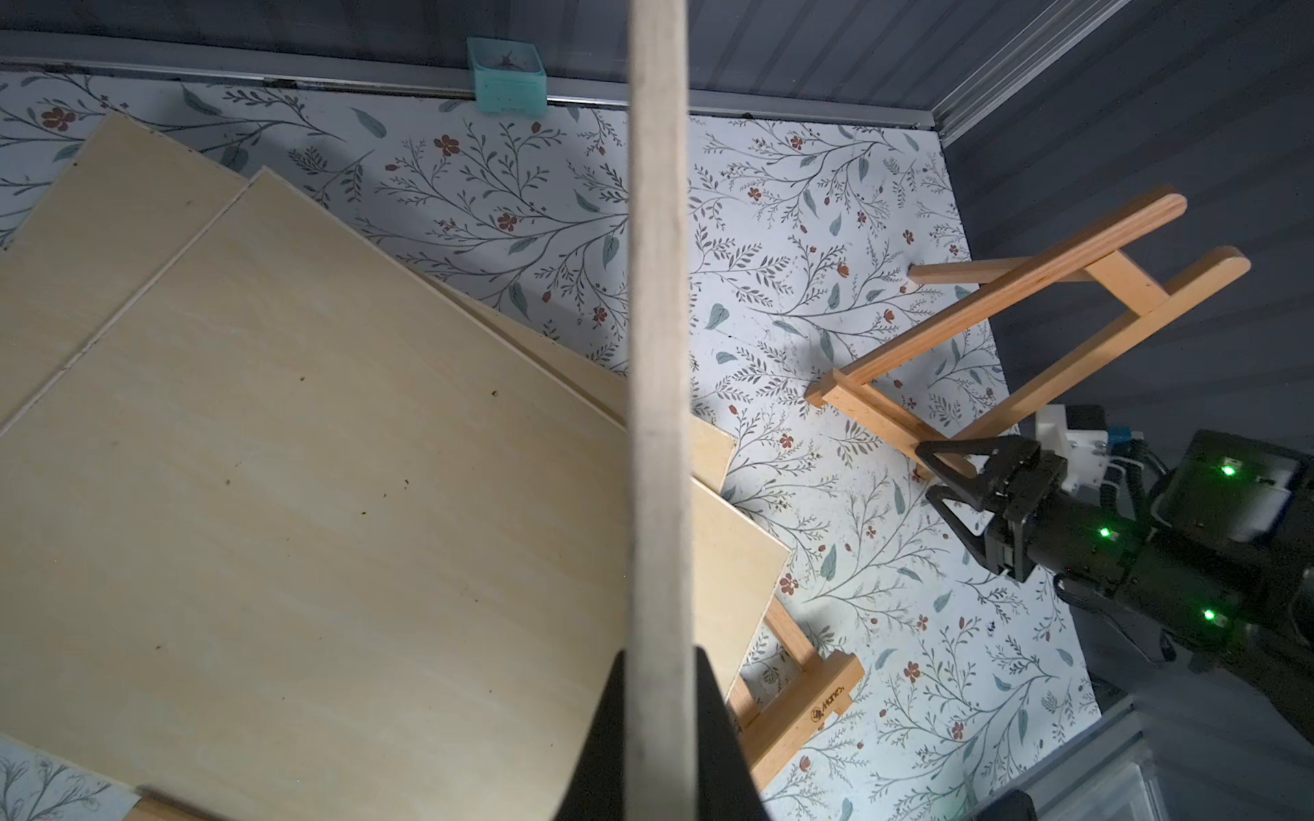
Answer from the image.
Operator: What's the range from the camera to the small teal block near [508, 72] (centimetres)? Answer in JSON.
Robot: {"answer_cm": 38.3}
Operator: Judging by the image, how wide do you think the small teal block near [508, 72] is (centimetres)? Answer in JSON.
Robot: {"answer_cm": 5.8}
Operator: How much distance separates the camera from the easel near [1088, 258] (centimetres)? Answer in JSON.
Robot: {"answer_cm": 30.2}
